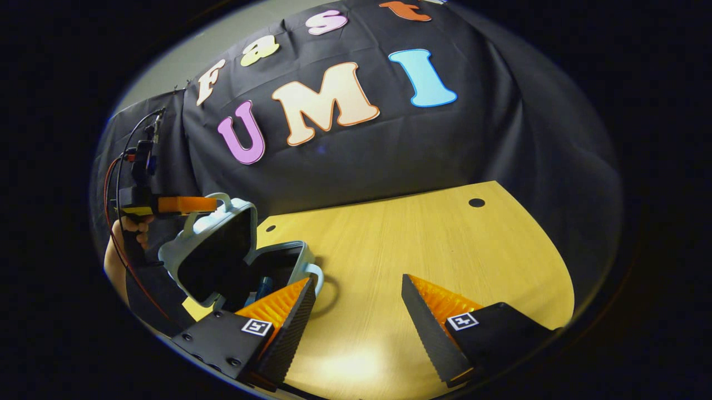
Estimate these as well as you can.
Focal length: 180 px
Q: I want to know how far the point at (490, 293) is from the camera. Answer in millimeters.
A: Its depth is about 245 mm.
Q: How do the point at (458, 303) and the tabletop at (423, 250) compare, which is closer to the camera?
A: The nearer one is the point at (458, 303).
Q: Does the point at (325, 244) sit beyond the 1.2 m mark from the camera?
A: No
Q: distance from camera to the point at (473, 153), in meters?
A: Roughly 0.582 m from the viewpoint.
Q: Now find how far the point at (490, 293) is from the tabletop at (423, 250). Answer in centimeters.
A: My estimate is 22.3 cm.
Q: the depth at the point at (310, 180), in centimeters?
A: About 74.8 cm.
